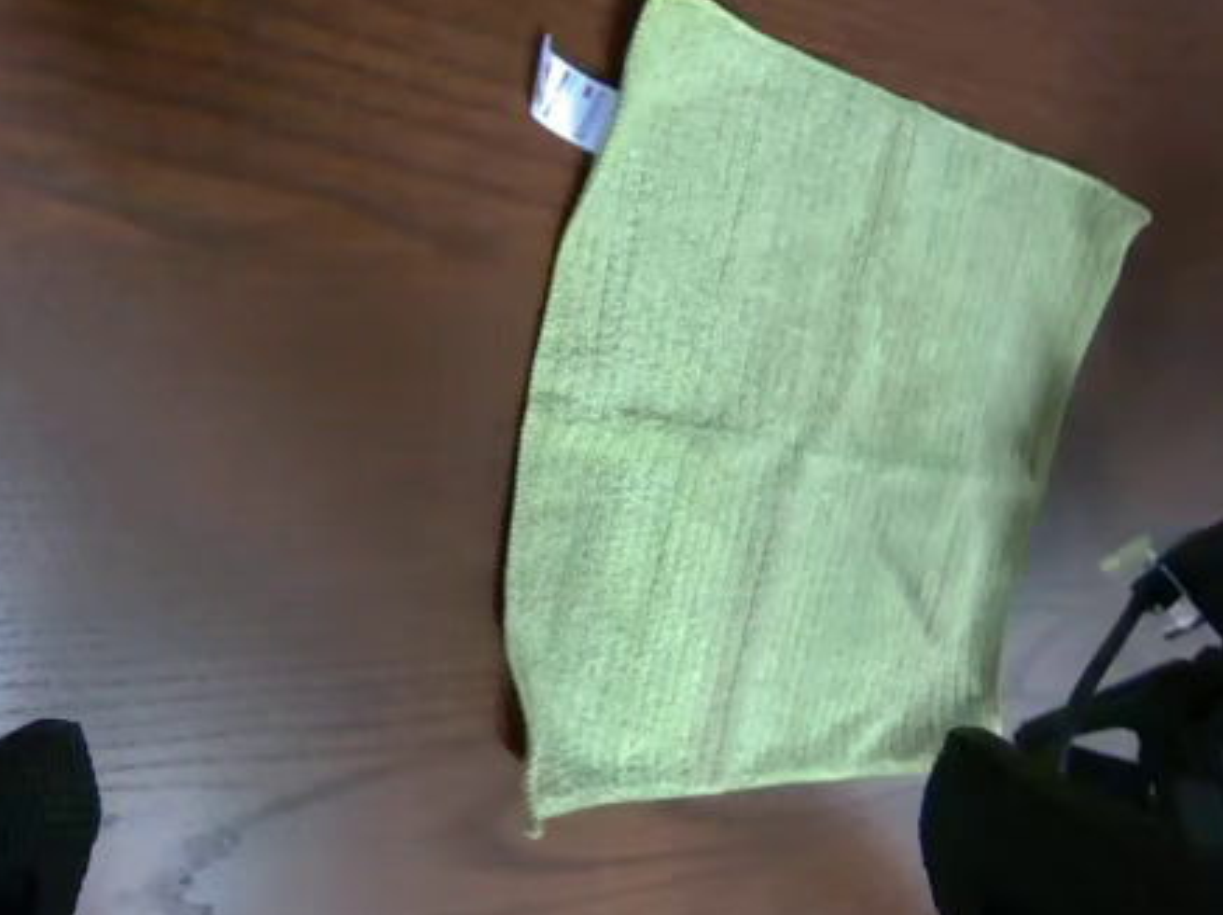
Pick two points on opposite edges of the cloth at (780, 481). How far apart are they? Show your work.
True span ~ 31.0 cm
Edges: (689, 792), (893, 96)
Apparent span = sqrt((893 - 689)**2 + (792 - 96)**2) = 725 px
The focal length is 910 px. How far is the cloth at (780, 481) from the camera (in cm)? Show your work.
Depth = focal length * true span / apparent span = 910 * 31.0 / 725 = 38.9 cm
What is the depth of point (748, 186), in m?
0.349
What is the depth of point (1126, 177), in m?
0.455
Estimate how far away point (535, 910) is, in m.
0.381
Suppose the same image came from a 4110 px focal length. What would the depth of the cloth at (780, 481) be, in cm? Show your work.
Depth = focal length * true span / apparent span = 4110 * 31.0 / 725 = 175.7 cm
